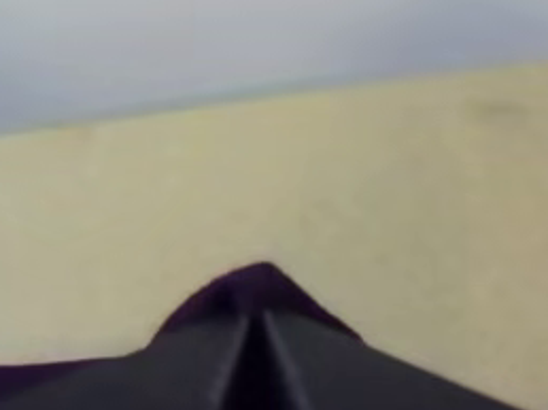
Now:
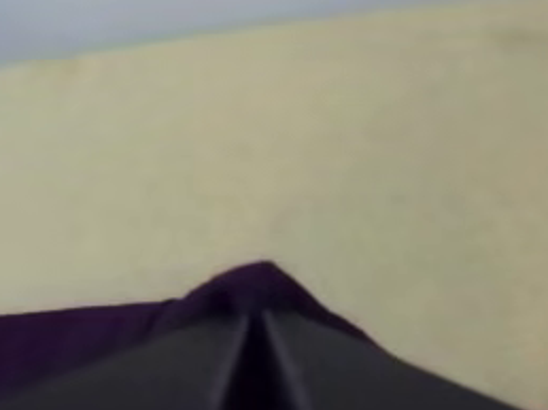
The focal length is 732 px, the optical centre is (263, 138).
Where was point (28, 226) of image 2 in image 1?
[46, 282]
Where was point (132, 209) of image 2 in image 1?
[141, 268]
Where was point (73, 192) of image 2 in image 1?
[87, 251]
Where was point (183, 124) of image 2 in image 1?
[188, 189]
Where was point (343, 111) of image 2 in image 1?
[333, 179]
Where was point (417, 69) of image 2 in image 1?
[401, 139]
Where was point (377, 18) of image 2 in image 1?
[366, 90]
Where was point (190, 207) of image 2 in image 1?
[193, 266]
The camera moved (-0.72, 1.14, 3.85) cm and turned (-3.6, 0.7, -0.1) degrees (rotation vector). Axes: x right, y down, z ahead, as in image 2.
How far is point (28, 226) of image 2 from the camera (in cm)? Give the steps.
Match in image 1: (46, 282)
Lens distortion: too large to triangulate
Depth ≈ 39.4 cm
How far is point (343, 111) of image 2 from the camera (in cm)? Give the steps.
Match in image 1: (333, 179)
Lens distortion: small
With the camera's turn undone = (333, 179) rotated by (3.6, -0.7, 0.1) degrees = (324, 133)
Shift in y = 133 − 111 = 22 px
Pixels from centre = 133 − 138 = -5 px
Depth = (focal length × move down − pixels from centre × move ahead) / shift = (732 × 1.14 − (-5) × 3.85) / 22 = (834.48 − (-19.25)) / 22 = 853.73 / 22 = 38.8 cm
